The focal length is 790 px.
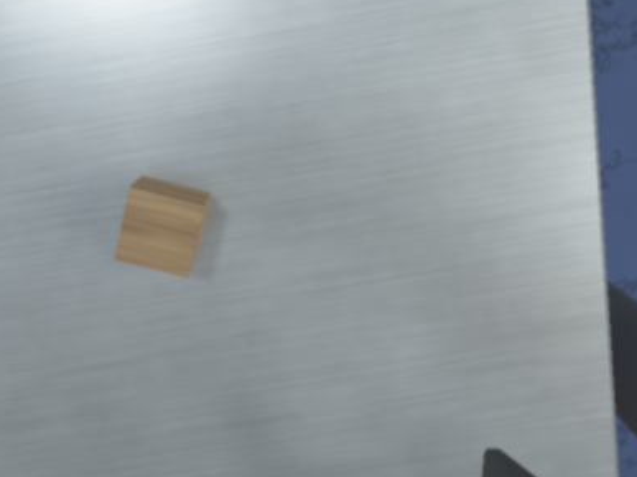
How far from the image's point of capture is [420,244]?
30.8 centimetres

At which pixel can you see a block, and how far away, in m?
(162, 226), 0.274 m

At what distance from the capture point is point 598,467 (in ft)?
1.10

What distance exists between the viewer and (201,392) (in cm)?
31.8

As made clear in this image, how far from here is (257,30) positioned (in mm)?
287

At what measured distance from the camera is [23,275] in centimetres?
30.3

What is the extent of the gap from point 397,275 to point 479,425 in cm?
7.4

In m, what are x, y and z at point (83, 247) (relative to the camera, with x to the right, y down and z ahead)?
(-0.091, 0.003, 0.301)

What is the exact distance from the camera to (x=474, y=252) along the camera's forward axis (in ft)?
1.02

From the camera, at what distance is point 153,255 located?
27.6 cm

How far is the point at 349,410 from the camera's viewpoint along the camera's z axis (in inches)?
12.71

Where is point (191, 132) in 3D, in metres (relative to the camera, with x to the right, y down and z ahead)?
(-0.047, -0.039, 0.294)
